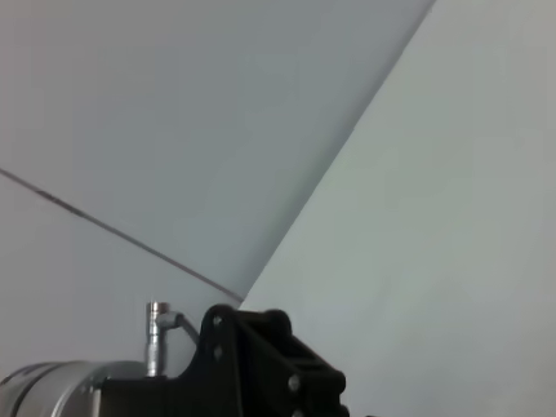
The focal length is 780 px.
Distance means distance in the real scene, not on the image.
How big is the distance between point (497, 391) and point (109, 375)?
24.0 cm

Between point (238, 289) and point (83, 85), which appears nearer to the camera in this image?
point (83, 85)

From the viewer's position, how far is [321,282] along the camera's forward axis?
2.137ft

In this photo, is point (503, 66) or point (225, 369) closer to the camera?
point (225, 369)

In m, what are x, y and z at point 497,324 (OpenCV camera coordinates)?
(0.135, 0.072, 0.477)

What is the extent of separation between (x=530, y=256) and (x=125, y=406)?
0.942 ft

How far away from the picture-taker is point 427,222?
1.901 feet

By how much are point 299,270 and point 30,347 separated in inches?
9.53

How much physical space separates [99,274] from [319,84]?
10.50 inches

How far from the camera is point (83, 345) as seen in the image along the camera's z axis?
719 millimetres

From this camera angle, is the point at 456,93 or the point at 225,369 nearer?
the point at 225,369

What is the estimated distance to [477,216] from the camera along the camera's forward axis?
0.54 metres

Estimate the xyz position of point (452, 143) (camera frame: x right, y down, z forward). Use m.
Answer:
(0.137, -0.051, 0.605)

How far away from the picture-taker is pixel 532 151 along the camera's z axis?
1.729ft

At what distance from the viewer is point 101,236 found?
27.56 inches

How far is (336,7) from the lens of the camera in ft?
2.40

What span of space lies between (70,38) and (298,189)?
249mm

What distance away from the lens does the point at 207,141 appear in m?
0.72

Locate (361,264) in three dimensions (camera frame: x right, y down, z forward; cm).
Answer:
(6.7, 4.4, 62.0)

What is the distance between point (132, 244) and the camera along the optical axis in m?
0.71

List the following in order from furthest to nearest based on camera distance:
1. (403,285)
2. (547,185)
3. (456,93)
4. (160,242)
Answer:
(160,242), (456,93), (403,285), (547,185)

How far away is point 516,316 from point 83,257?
0.39m

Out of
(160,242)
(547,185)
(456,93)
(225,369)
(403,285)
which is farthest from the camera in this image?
(160,242)
